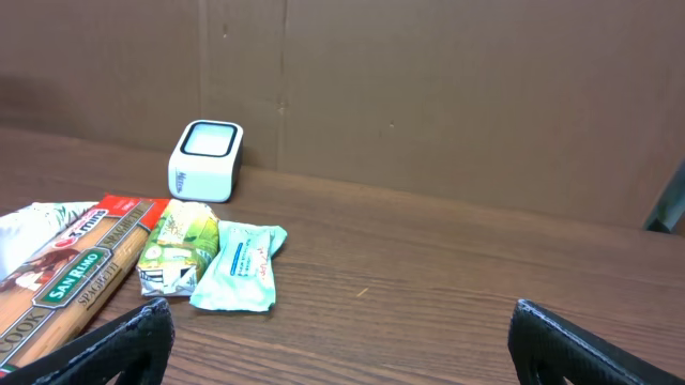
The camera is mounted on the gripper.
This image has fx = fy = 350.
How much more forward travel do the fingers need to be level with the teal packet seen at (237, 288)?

Around 18.8cm.

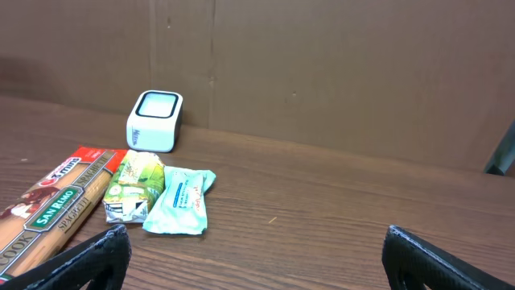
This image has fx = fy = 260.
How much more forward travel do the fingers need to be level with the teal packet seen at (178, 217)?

Around 18.8cm.

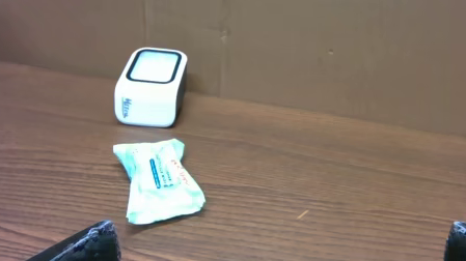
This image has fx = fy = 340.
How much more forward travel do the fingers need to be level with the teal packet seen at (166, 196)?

Around 19.9cm.

